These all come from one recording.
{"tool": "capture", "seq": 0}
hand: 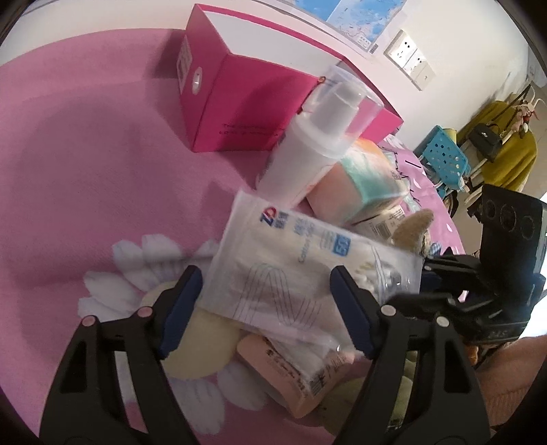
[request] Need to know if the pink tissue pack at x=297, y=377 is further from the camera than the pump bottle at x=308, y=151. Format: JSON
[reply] {"estimate": false}
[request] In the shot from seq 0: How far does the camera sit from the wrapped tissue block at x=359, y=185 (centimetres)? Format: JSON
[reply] {"estimate_cm": 14.2}
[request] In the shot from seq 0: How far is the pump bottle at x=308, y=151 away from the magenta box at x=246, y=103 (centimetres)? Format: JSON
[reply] {"estimate_cm": 5.9}
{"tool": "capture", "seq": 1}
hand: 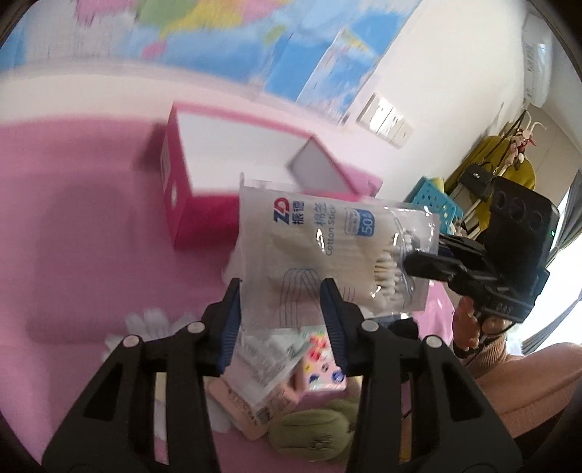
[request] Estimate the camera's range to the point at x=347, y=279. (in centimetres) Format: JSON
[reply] {"estimate_cm": 11.6}
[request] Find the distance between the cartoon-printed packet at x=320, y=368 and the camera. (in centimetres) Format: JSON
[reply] {"estimate_cm": 18.8}
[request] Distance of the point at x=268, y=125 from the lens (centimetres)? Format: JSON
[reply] {"estimate_cm": 35.5}
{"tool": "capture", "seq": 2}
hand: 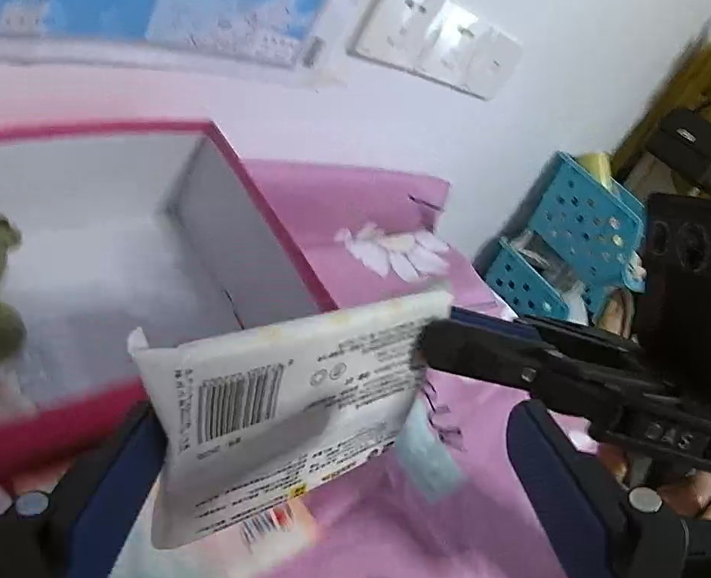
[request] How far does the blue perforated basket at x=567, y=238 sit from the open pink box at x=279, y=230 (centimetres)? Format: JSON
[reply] {"estimate_cm": 70.3}
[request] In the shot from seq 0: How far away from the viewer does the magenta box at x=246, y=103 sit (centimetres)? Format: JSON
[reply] {"estimate_cm": 13.7}
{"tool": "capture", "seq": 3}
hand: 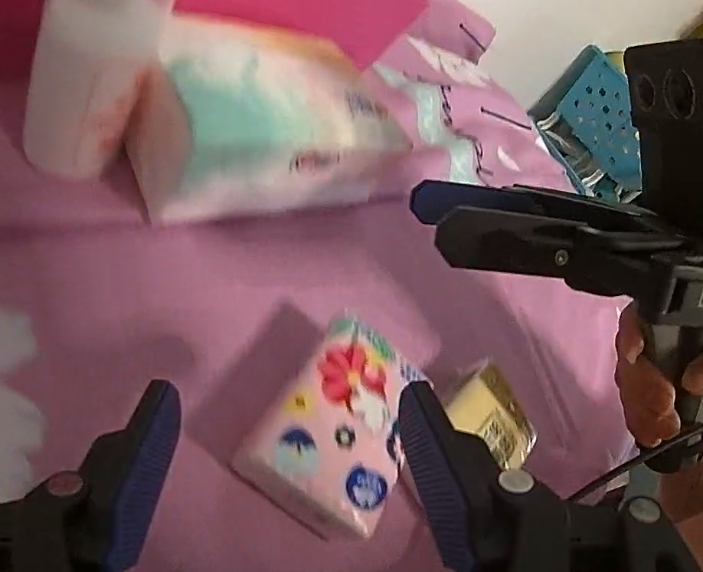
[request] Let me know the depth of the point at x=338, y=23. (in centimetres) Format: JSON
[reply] {"estimate_cm": 24.9}
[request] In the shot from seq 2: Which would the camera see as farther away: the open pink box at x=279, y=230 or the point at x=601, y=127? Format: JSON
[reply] {"estimate": "point at x=601, y=127"}
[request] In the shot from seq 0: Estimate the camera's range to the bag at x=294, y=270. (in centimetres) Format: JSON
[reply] {"estimate_cm": 11.6}
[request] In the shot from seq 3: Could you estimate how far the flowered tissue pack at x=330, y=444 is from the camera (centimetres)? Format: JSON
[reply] {"estimate_cm": 15.4}
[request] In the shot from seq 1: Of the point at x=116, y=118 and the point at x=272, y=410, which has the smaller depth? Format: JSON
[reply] {"estimate": "point at x=272, y=410"}
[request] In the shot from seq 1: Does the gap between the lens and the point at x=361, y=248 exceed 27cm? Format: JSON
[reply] {"estimate": false}
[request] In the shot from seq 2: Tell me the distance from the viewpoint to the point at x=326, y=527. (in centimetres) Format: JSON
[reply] {"estimate_cm": 26.0}
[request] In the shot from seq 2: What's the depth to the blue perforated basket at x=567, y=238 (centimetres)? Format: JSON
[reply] {"estimate_cm": 81.7}
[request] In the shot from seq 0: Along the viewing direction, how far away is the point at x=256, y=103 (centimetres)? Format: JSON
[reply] {"estimate_cm": 14.0}
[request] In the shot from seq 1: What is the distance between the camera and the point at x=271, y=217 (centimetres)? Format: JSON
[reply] {"estimate_cm": 10.9}
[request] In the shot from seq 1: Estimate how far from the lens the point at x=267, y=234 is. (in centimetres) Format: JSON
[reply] {"estimate_cm": 10.7}
